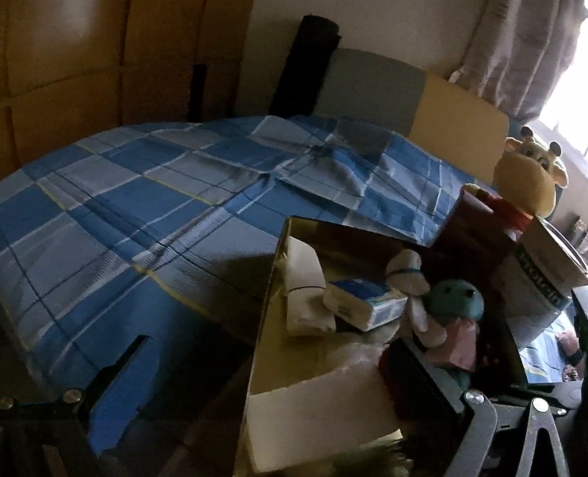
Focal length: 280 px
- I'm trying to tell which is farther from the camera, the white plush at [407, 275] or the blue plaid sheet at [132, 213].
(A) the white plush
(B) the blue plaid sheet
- B
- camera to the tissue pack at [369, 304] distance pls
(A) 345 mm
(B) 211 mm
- B
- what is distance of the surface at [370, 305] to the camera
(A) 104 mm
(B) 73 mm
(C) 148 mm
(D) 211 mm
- D
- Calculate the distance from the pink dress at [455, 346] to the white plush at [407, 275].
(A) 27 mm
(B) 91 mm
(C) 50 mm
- B
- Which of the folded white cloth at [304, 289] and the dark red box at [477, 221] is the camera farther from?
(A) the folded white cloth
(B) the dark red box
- B
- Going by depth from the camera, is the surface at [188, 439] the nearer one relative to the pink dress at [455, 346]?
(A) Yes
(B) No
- A
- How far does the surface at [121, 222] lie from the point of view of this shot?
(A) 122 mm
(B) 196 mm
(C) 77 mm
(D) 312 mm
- D
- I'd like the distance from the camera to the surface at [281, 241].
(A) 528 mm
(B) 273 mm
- B
